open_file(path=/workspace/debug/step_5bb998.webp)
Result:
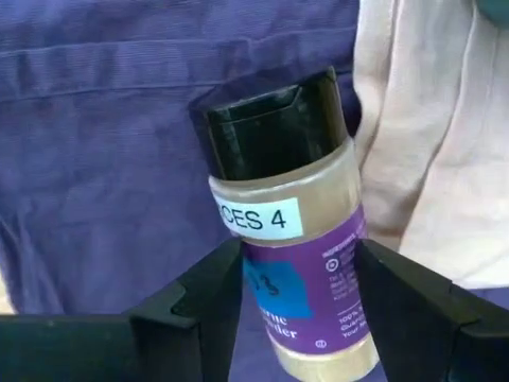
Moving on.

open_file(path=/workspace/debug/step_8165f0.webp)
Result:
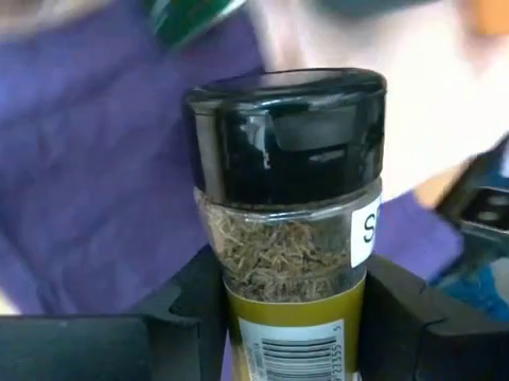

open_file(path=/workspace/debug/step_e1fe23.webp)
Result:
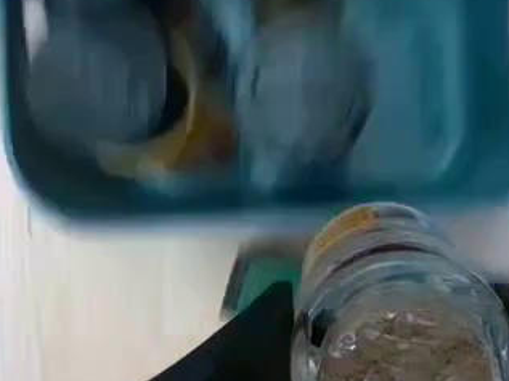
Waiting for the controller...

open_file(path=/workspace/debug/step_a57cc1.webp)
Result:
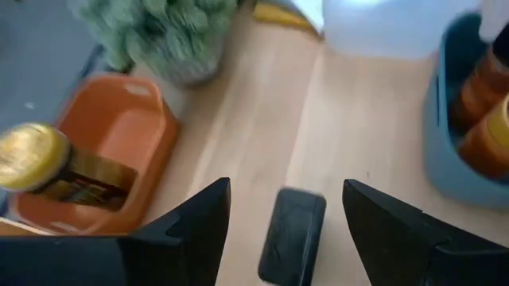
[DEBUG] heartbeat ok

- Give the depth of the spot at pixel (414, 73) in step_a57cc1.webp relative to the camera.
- Approximately 271 millimetres.
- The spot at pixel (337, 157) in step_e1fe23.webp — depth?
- Approximately 257 millimetres.
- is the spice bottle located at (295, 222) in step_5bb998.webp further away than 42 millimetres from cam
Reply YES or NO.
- YES.
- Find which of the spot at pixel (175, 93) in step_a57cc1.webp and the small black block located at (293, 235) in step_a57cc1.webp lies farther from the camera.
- The spot at pixel (175, 93) in step_a57cc1.webp.
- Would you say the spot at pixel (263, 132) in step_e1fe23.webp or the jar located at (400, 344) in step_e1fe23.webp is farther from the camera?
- The spot at pixel (263, 132) in step_e1fe23.webp.
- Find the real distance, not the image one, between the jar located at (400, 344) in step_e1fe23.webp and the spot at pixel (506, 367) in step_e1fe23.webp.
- Approximately 18 millimetres.
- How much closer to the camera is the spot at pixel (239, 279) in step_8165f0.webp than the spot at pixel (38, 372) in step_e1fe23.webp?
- 198 millimetres.
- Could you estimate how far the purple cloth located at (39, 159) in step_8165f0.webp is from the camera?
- Approximately 119 millimetres.
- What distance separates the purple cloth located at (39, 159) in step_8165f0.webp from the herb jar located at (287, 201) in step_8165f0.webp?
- Approximately 100 millimetres.
